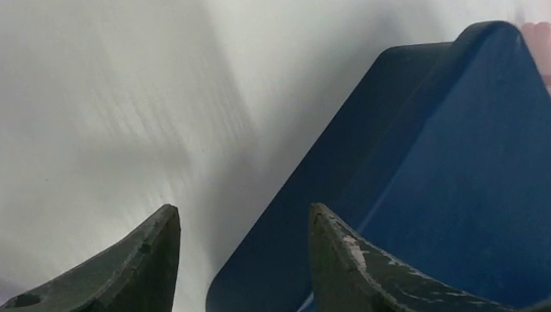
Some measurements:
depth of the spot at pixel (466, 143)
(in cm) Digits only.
19
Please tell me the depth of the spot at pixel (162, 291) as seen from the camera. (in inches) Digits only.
4
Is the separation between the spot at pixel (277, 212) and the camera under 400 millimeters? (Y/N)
Y
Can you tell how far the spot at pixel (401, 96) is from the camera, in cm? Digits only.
20
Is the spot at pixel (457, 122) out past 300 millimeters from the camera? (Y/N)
N
